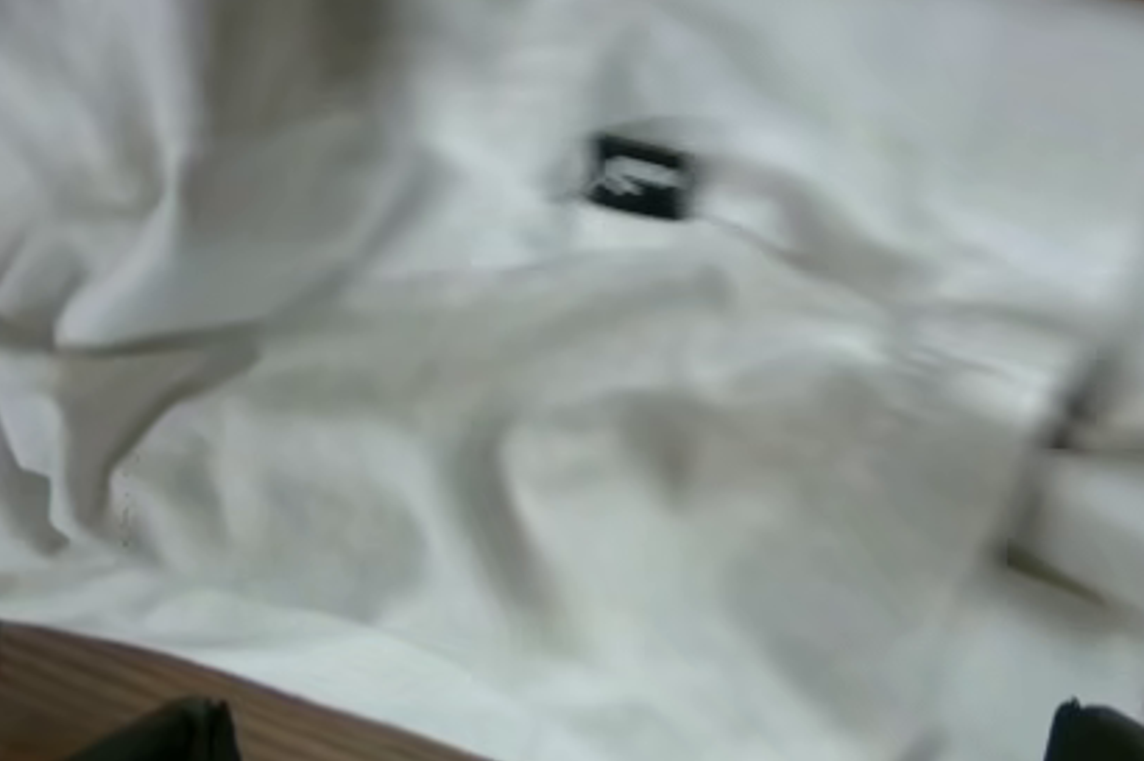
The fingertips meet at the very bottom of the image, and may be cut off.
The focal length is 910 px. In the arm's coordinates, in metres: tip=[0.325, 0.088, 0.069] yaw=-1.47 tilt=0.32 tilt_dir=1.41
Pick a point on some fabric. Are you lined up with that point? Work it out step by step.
Fabric: at (696, 503)
Spot straight below the gripper: (776, 461)
Offset right in the image ≈ -0.014 m
Offset up in the image ≈ -0.011 m
Image right, in the arm's axes = (cos(yaw), sin(yaw)) = (cos(-1.47), sin(-1.47)) = (0.101, -0.995)
Image up, in the arm's axes = (-sin(yaw), cos(yaw)) = (0.995, 0.101)
Move = offset right × image right + offset up × image up = -0.014 × (0.101, -0.995) + (-0.011) × (0.995, 0.101) = (-0.012, 0.013) m
New position = tip + move = (0.325, 0.088) + (-0.012, 0.013) = (0.313, 0.101) m
Length of the move = √((-0.012)² + 0.013²) = 0.018 m
Lined up (within 0.02 m)? 0.018 < 0.02, so yes
